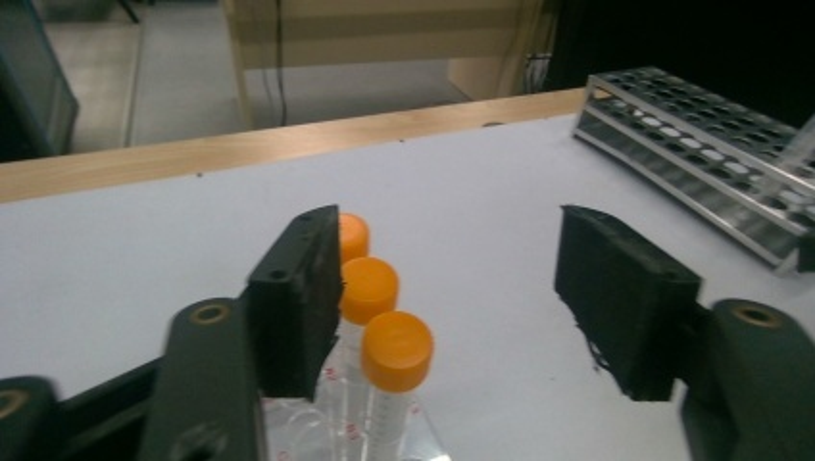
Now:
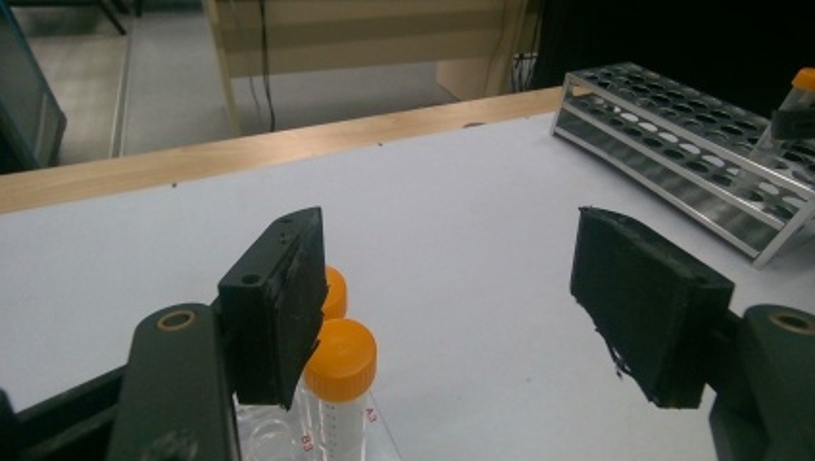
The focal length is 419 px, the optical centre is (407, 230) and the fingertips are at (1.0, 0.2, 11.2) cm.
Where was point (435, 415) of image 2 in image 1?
[464, 410]
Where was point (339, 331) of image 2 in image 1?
[396, 323]
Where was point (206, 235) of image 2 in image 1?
[232, 225]
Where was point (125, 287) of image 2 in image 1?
[154, 275]
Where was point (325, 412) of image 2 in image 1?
[377, 401]
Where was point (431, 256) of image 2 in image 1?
[454, 254]
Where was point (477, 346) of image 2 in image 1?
[502, 344]
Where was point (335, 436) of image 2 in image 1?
[382, 426]
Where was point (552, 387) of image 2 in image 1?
[576, 386]
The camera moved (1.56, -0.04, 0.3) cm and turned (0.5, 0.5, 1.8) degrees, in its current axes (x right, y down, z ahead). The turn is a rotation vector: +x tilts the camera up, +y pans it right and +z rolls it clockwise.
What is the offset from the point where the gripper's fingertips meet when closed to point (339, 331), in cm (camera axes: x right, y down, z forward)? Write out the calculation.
In image 1: (396, 323)
Lens distortion: small
Corrected for the turn = (396, 323) rotated by (-0.5, -0.5, -1.8) degrees = (395, 327)
Disparity in x = 395 - 339 = 56 px
Pixels from centre = 395 - 407 = -12 px
Depth = (focal length × move right - pixels from centre × move ahead) / disparity = (419 × 1.56 - (-12) × 0.3) / 56 = (653.64 - (-3.6)) / 56 = 657.24 / 56 = 11.7 cm
Right of the camera = (x - centre x) × depth / focal length = (339 - 407) × 11.7 / 419 = -1.9 cm
Down from the camera = (y - centre y) × depth / focal length = (331 - 230) × 11.7 / 419 = 2.8 cm
From the fingertips = (right, down, depth) - fingertips = (-1.9, 2.8, 11.7) - (1.0, 0.2, 11.2) = (-2.9, 2.6, 0.5) cm
Between the fingers? no
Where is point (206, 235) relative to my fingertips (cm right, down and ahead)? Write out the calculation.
In image 1: (232, 225)
Lens distortion: small
Corrected for the turn = (232, 225) rotated by (-0.5, -0.5, -1.8) degrees = (228, 234)
Disparity in x = 228 - 206 = 22 px
Pixels from centre = 228 - 407 = -179 px
Depth = (focal length × move right - pixels from centre × move ahead) / disparity = (419 × 1.56 - (-179) × 0.3) / 22 = (653.64 - (-53.7)) / 22 = 707.34 / 22 = 32.2 cm
Right of the camera = (x - centre x) × depth / focal length = (206 - 407) × 32.2 / 419 = -15.4 cm
Down from the camera = (y - centre y) × depth / focal length = (235 - 230) × 32.2 / 419 = 0.4 cm
From the fingertips = (right, down, depth) - fingertips = (-15.4, 0.4, 32.2) - (1.0, 0.2, 11.2) = (-16.4, 0.2, 21.0) cm
Between the fingers? no
